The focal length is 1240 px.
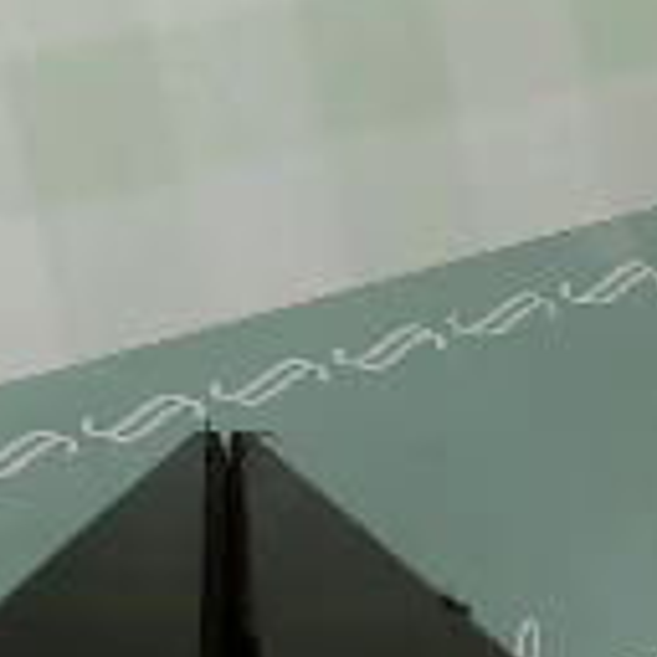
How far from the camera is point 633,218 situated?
1.180 feet

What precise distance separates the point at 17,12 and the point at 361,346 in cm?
12.5

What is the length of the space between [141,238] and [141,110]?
33 millimetres

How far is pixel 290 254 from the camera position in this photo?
1.074 feet

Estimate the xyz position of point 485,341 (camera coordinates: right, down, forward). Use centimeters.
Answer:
(4.4, 0.4, 34.9)

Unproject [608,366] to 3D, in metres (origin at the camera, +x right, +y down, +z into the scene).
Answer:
(0.080, 0.011, 0.362)

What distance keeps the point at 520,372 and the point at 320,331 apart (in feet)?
0.201

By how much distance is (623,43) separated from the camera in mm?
352

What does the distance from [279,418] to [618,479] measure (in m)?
0.106

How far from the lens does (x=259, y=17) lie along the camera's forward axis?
12.49 inches

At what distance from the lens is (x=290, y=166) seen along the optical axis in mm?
324

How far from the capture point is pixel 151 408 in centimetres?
32.0

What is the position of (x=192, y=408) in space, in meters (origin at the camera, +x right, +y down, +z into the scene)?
(-0.036, 0.021, 0.323)

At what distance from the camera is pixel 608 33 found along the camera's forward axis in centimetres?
35.0

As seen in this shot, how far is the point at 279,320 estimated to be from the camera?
1.078 ft

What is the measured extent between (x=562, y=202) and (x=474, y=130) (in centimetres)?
3.4

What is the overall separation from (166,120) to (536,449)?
14.1 centimetres

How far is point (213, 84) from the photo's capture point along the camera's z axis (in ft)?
1.034
